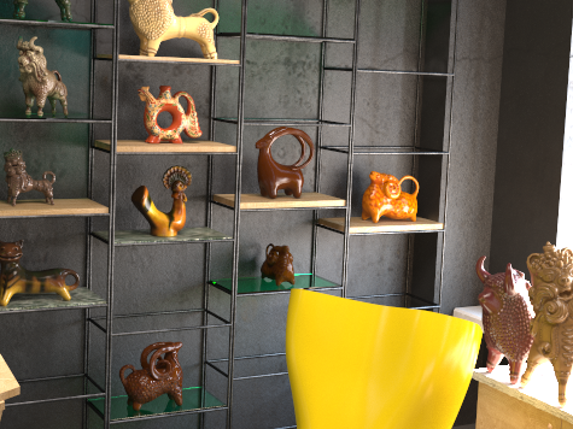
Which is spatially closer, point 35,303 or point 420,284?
point 35,303

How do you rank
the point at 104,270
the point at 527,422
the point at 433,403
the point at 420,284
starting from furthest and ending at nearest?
the point at 420,284 → the point at 104,270 → the point at 527,422 → the point at 433,403

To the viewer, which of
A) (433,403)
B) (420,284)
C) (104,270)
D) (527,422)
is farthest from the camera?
(420,284)

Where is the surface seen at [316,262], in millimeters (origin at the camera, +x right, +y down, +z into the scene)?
(132, 206, 4635)

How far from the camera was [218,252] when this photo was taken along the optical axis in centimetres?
442

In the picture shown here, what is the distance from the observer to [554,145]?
4.44m

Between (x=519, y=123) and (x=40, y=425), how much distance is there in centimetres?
236

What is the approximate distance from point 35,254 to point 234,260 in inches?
29.5

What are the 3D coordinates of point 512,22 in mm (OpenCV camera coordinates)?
(996, -849, 4656)

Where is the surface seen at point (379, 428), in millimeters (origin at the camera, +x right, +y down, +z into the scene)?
(286, 656, 3280)

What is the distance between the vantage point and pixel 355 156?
4.66m

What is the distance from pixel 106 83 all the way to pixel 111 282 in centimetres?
77

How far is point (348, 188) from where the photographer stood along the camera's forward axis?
14.3 ft

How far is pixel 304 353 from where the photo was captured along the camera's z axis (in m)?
3.45

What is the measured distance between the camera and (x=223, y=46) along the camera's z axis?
4.29 meters

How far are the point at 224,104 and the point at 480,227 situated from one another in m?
1.32

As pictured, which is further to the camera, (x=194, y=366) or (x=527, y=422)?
(x=194, y=366)

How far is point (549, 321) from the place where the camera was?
355 centimetres

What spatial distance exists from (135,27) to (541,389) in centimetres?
196

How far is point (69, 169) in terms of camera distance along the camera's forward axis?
13.4 ft

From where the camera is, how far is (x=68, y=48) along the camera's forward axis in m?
4.01

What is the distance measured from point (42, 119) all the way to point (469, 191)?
1960mm

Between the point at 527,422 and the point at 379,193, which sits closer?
the point at 527,422
